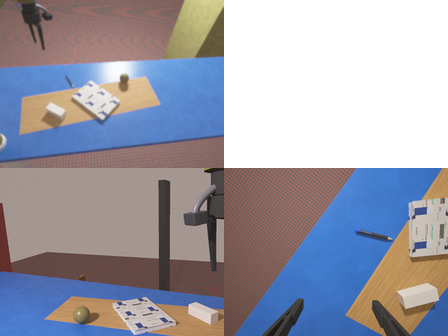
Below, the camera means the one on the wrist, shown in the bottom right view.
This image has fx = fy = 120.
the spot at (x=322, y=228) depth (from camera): 0.328 m
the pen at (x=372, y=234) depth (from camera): 0.318 m
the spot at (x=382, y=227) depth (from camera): 0.324 m
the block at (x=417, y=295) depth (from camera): 0.315 m
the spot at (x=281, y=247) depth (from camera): 1.273 m
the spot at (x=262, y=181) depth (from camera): 1.175 m
